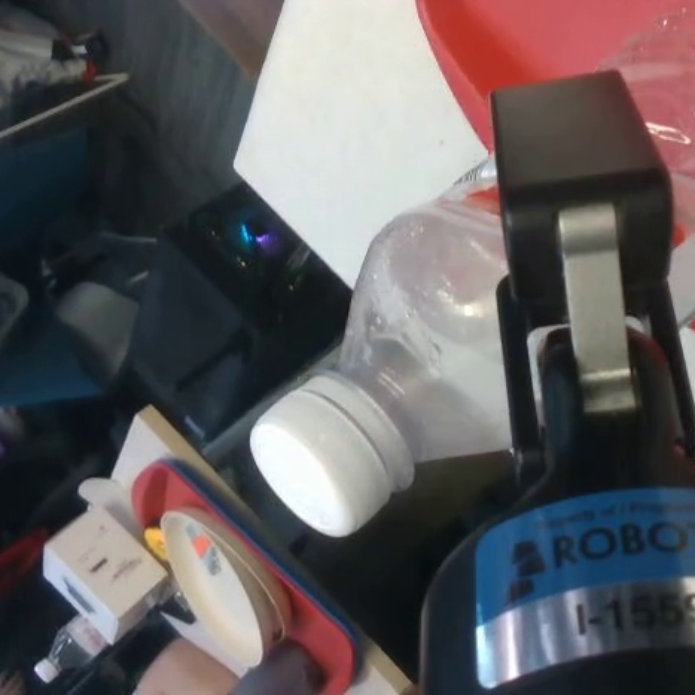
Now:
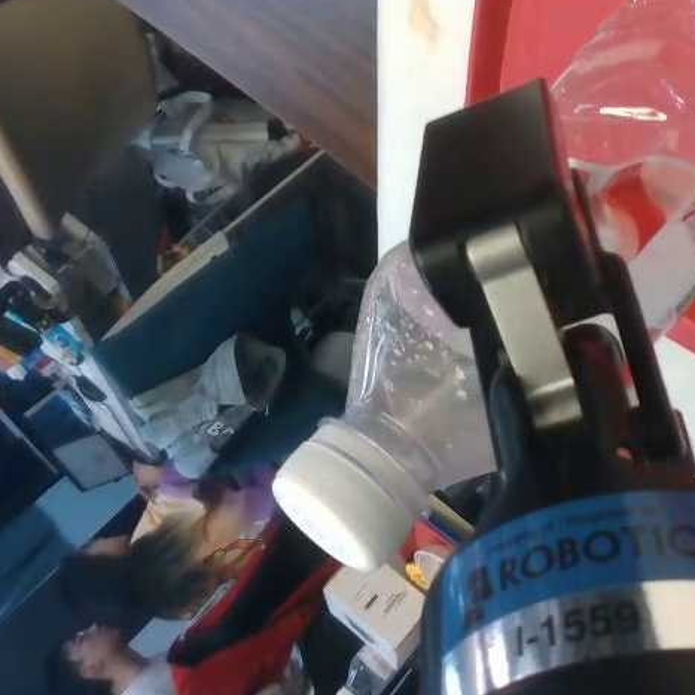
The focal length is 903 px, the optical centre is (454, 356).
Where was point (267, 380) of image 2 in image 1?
[1, 317]
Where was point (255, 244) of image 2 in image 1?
[14, 166]
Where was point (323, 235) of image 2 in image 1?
[89, 180]
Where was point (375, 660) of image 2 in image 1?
[87, 633]
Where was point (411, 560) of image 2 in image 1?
[155, 523]
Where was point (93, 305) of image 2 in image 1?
out of view
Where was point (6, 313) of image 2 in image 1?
out of view
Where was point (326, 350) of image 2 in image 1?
[75, 301]
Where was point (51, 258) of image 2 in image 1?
out of view
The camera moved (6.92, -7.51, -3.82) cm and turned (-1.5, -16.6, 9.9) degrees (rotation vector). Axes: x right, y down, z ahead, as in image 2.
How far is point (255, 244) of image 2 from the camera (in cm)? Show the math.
Same point in image 1: (14, 166)
Lens distortion: small
Without the rotation = (14, 166) rotated by (1.5, 16.6, -9.9) degrees = (278, 210)
Disparity in y = 210 - 244 = -34 px
Pixels from centre = 210 - 356 = -146 px
Depth = (focal length * move down - pixels from centre * move ahead) / disparity = (903 * (-7.51) - (-146) * (-3.82)) / (-34) = (-6781.53 - 557.72) / (-34) = -7339.25 / (-34) = 215.9 cm
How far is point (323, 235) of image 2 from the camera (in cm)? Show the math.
Same point in image 1: (89, 180)
Lens distortion: small
Without the rotation = (89, 180) rotated by (1.5, 16.6, -9.9) degrees = (342, 208)
Disparity in y = 208 - 235 = -27 px
Pixels from centre = 208 - 356 = -148 px
Depth = (focal length * move down - pixels from centre * move ahead) / disparity = (903 * (-7.51) - (-148) * (-3.82)) / (-27) = (-6781.53 - 565.36) / (-27) = -7346.89 / (-27) = 272.1 cm
